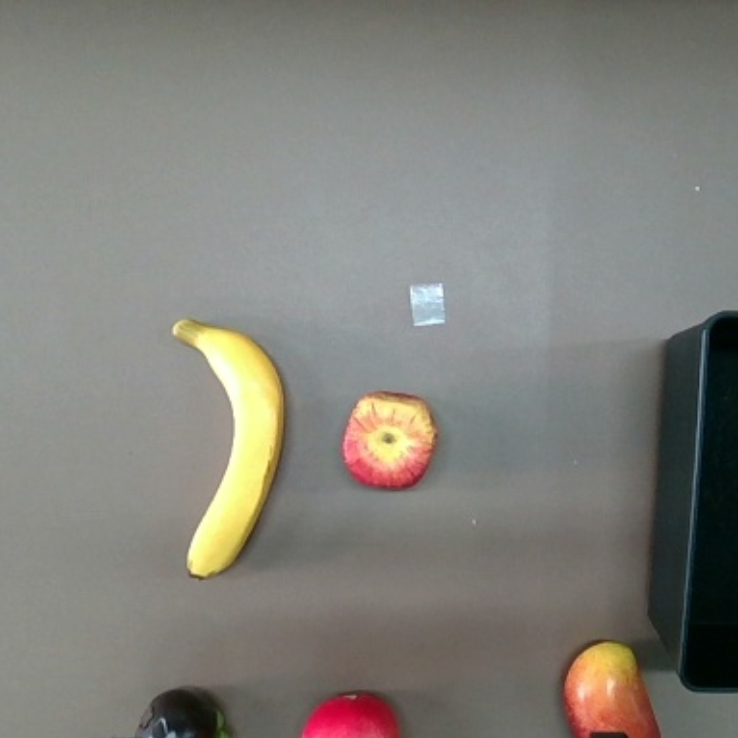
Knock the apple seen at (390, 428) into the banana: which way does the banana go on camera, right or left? left
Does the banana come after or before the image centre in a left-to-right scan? before
